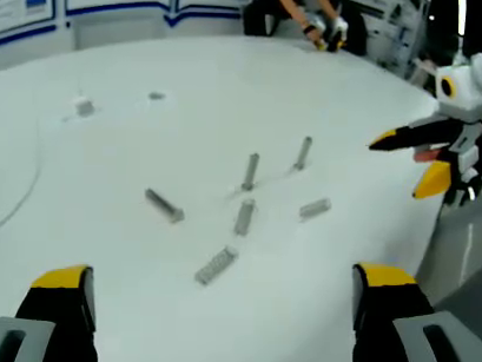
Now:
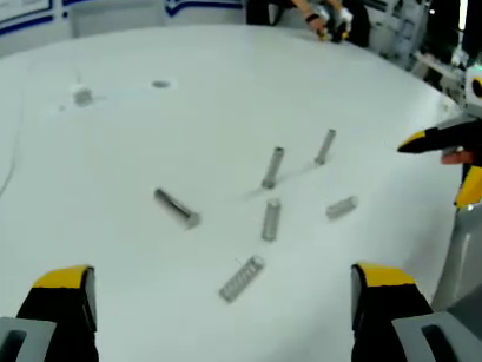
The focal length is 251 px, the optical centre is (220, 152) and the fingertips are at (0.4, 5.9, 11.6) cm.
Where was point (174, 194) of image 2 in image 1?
[162, 192]
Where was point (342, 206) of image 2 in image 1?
[314, 207]
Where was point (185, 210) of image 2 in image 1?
[171, 206]
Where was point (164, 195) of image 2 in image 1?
[154, 193]
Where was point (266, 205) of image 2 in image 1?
[241, 204]
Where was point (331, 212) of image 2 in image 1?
[304, 213]
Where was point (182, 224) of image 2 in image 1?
[167, 219]
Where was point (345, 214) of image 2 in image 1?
[318, 214]
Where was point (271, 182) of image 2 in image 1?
[250, 185]
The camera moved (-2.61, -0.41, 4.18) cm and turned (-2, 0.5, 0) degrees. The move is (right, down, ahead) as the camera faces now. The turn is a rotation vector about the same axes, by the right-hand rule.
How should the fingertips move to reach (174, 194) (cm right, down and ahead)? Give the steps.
In image 1: (162, 192)
Lens distortion: small
With the camera's turn undone = (162, 192) rotated by (2, -0.5, 0) degrees = (160, 183)
Disparity in x = 160 - 174 = -14 px
Pixels from centre = 160 - 220 = -60 px
Depth = (focal length · move right - pixels from centre · move ahead) / disparity = (251 · (-2.61) - (-60) · 4.18) / (-14) = (-655.11 - (-250.8)) / (-14) = -404.31 / (-14) = 28.9 cm
Right of the camera ≈ -5.4 cm
Down from the camera ≈ 5.0 cm
Offset = (right, down, depth) - fingertips = (-5.4, 5.0, 28.9) - (0.4, 5.9, 11.6) = (-5.8, -0.9, 17.3) cm
Between the fingers? no
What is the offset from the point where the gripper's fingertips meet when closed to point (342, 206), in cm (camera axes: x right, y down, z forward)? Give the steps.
In image 1: (314, 207)
Lens distortion: too large to triangulate
Depth by eye ≈ 28.2 cm
Right of the camera ≈ 15.3 cm
Down from the camera ≈ 6.8 cm
Offset = (right, down, depth) - fingertips = (15.3, 6.8, 28.2) - (0.4, 5.9, 11.6) = (14.9, 0.9, 16.6) cm
Between the fingers? no
